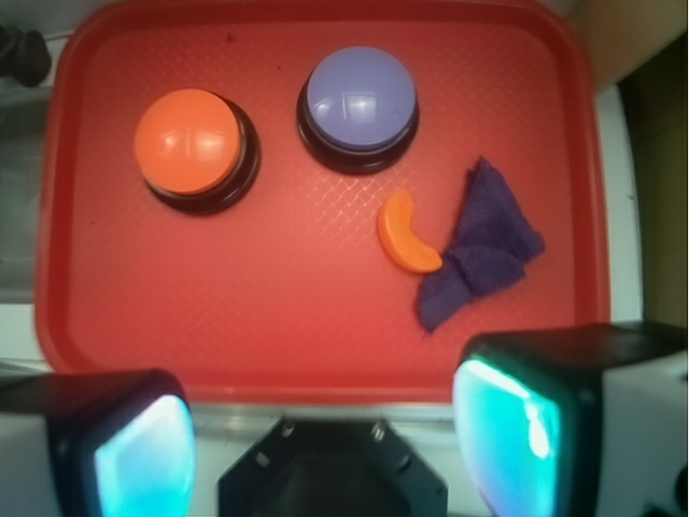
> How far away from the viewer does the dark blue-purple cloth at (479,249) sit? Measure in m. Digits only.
0.232
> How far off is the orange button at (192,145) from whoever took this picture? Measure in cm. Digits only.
22.3
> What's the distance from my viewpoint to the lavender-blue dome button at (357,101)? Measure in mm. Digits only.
224
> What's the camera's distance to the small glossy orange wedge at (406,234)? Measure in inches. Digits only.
9.4
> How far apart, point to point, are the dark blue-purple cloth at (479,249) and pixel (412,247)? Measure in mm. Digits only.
43
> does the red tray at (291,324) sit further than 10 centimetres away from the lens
Yes.
